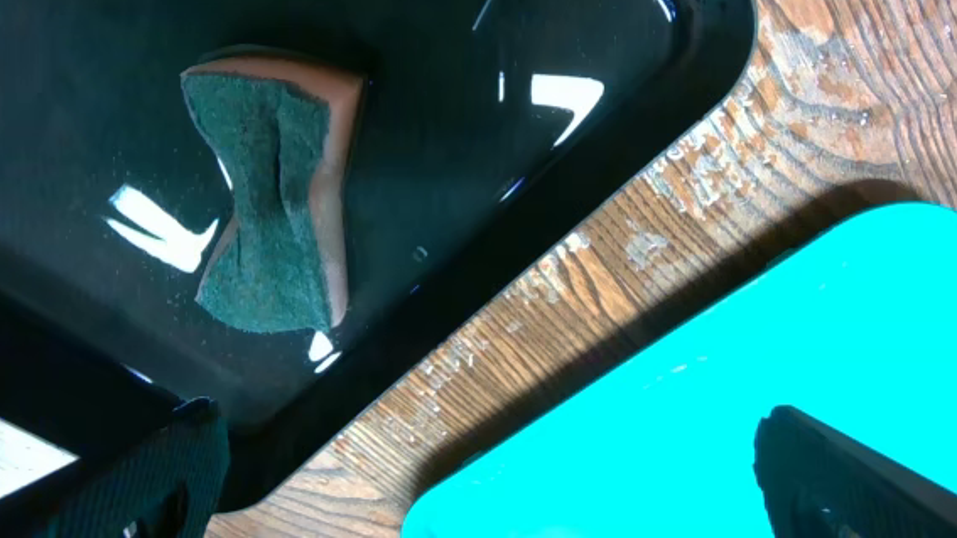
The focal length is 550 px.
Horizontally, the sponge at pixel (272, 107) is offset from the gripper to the left.
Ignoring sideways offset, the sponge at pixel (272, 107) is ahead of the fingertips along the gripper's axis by 3.6 inches.
